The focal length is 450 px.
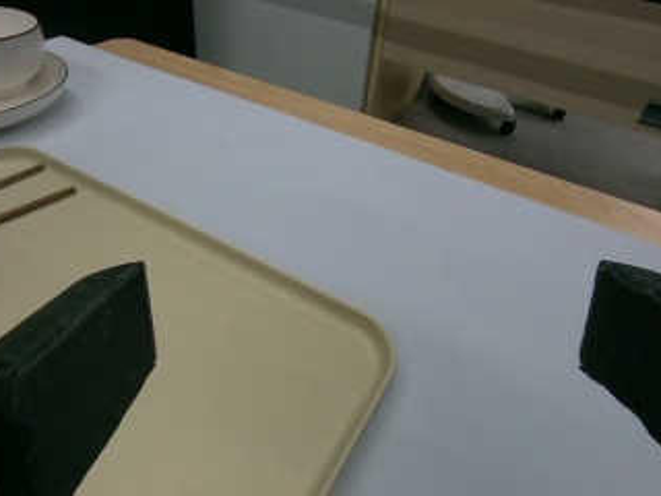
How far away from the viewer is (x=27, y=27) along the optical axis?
0.445 m

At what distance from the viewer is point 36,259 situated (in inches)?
11.74

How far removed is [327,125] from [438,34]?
993 millimetres

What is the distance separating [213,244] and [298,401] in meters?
0.129

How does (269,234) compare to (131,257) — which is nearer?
(131,257)

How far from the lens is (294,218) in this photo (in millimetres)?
359

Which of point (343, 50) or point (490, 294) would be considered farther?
point (343, 50)

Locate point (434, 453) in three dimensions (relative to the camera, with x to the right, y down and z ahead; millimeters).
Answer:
(53, 105, 230)

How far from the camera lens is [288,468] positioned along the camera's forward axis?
21.5 centimetres

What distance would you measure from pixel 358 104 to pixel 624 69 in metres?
0.779

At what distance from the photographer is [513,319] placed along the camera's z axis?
303 millimetres

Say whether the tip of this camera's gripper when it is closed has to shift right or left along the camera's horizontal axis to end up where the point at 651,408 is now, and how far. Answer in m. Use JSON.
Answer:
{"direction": "right", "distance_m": 0.050}

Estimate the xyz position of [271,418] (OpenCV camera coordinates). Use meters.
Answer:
(-0.031, 0.089, 0.233)

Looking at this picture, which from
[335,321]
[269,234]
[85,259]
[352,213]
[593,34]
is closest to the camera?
[335,321]

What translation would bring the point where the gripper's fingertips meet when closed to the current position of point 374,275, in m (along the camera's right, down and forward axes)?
(0.024, 0.013, 0.207)

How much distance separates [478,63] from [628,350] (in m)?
1.410

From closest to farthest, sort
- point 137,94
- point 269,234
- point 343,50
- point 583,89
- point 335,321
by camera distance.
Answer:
point 335,321
point 269,234
point 137,94
point 583,89
point 343,50

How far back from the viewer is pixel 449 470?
224 mm

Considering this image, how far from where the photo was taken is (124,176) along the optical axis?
380 millimetres

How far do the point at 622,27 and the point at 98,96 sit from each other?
1231mm

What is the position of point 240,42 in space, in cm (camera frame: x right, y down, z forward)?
(-32.1, -73.3, 159.1)

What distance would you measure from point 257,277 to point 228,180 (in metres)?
0.124

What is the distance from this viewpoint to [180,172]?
39.1 cm

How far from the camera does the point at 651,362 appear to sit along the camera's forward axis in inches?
3.13

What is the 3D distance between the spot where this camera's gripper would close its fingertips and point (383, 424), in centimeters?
15.5

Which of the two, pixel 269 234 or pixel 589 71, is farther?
pixel 589 71

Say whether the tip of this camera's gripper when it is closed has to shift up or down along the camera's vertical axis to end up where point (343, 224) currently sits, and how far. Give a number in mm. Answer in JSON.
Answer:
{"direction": "up", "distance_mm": 25}
